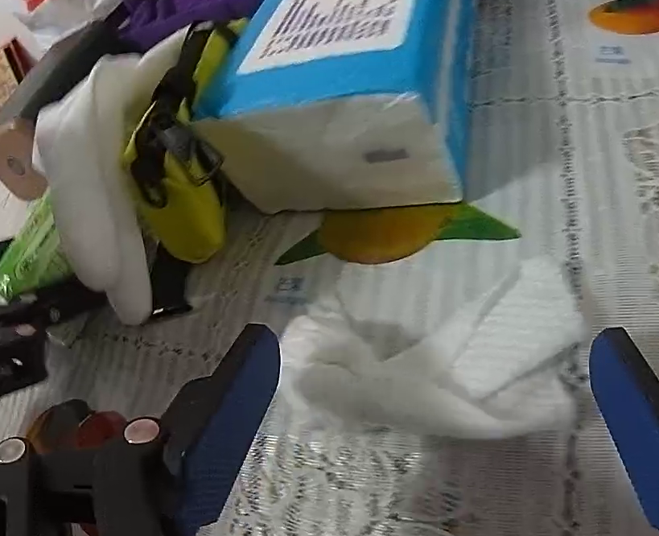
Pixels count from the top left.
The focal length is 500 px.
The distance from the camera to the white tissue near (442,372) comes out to 14 cm.
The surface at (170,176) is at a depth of 16 cm.
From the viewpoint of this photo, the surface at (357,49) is 15 cm away.
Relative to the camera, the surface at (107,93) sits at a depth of 16 cm.
